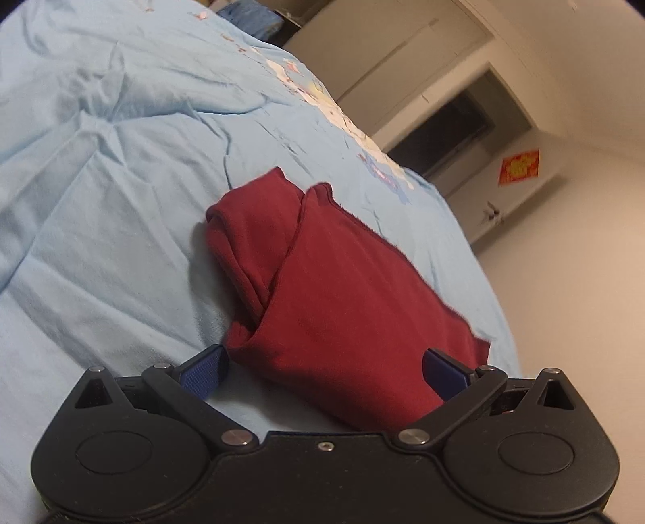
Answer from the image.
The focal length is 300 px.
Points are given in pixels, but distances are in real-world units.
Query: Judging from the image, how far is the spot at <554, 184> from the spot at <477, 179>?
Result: Approximately 0.84 metres.
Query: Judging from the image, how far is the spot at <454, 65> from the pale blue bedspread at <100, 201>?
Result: Approximately 3.19 metres.
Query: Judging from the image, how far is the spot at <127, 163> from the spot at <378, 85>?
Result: Approximately 2.94 metres.
